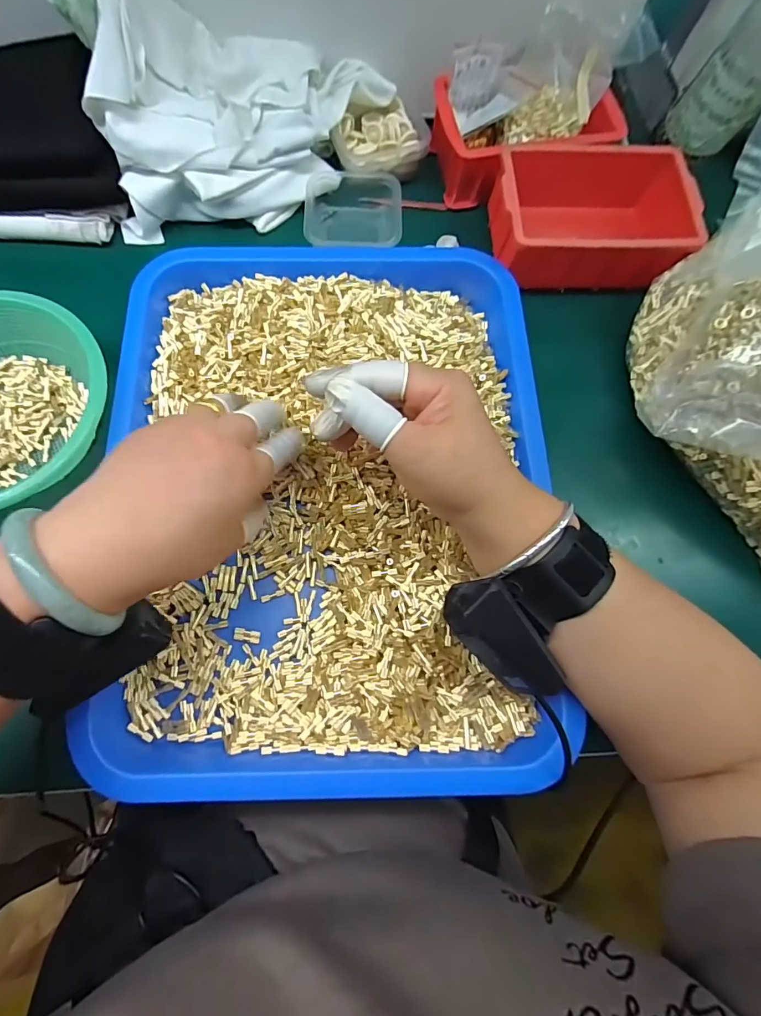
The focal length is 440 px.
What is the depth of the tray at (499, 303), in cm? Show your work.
Endpoints: (325, 248), (325, 798)
Real span ≈ 38.7 cm
Apparent span = 798 - 248 = 550 px
Distance = focal length · real span / apparent span = 440 · 38.7 / 550 = 31.0 cm
